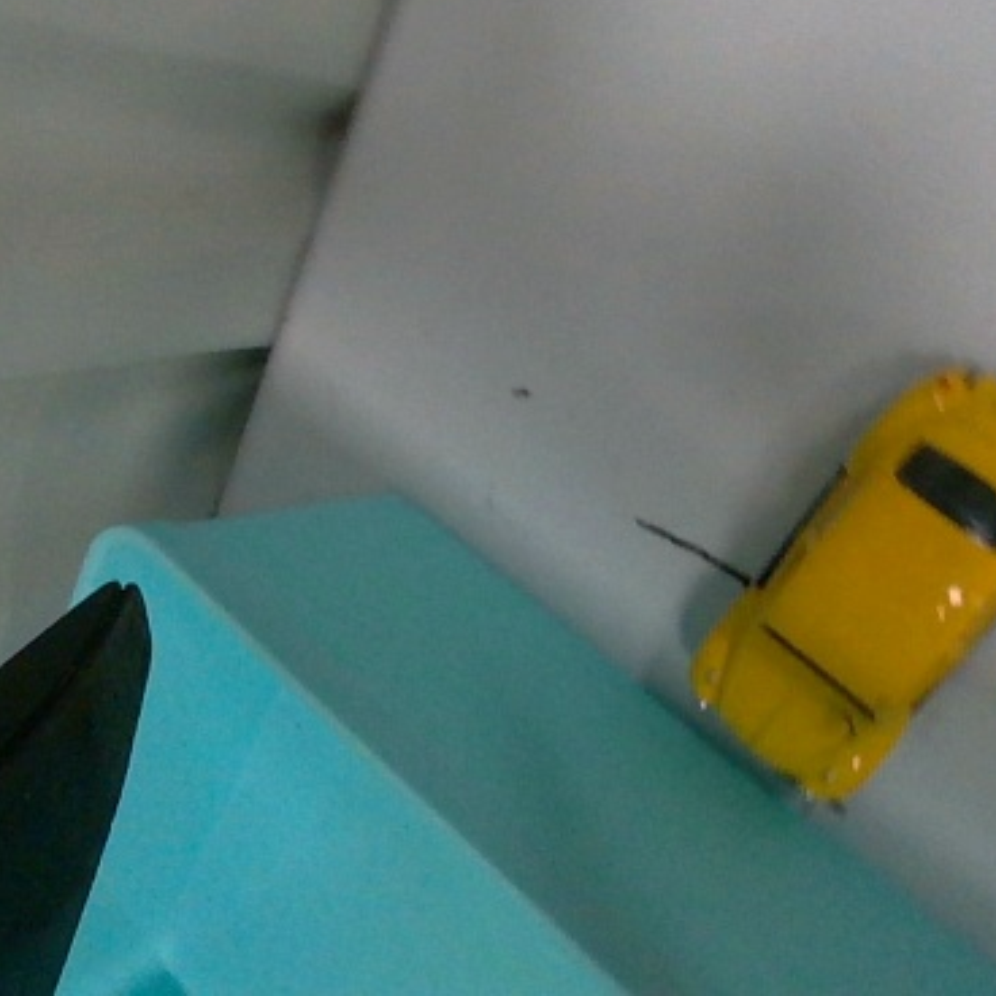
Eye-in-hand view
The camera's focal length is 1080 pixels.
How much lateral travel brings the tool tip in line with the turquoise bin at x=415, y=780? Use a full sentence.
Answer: The off-center distance of the turquoise bin at x=415, y=780 from the gripper centerline is 19 mm left.
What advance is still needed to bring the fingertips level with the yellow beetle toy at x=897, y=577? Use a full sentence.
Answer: The remaining forward travel before the fingers are even with the yellow beetle toy at x=897, y=577 is 88 mm.
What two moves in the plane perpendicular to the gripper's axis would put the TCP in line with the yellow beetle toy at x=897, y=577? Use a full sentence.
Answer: To center the yellow beetle toy at x=897, y=577 on the tool axis, the gripper moves 78 mm right and 77 mm down.
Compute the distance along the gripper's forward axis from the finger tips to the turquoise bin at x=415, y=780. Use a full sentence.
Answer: Looking down the gripper's axis, the fingertips are behind the turquoise bin at x=415, y=780 by 63 mm.
